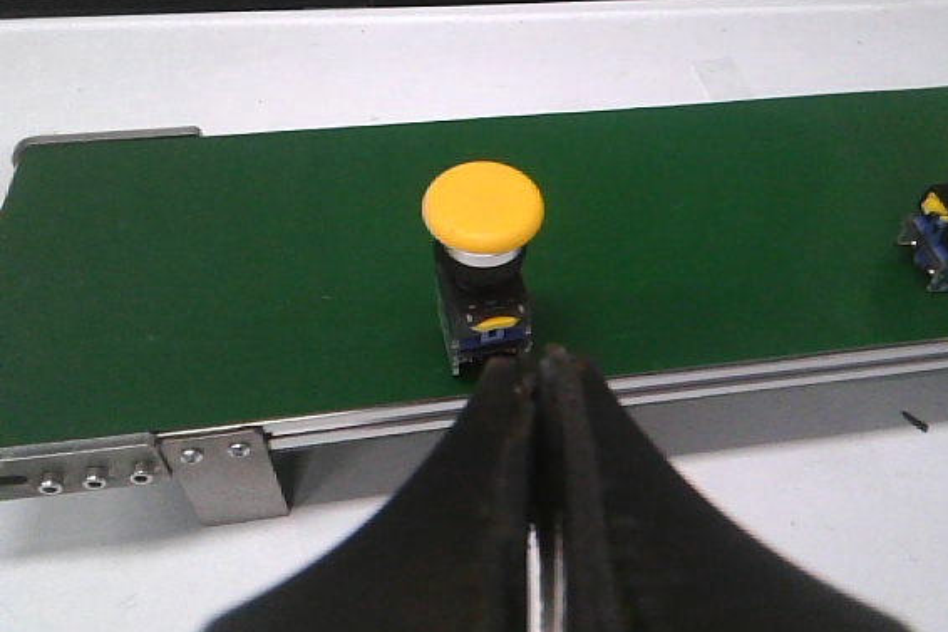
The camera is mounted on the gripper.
Prompt: 3.3 inches wide hole, the yellow button at (481, 208) pass or not
Answer in JSON.
Response: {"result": true}

Prompt: The yellow button at (481, 208) or the green conveyor belt at (195, 280): which one is farther away from the camera? Answer in JSON.
Response: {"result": "green conveyor belt"}

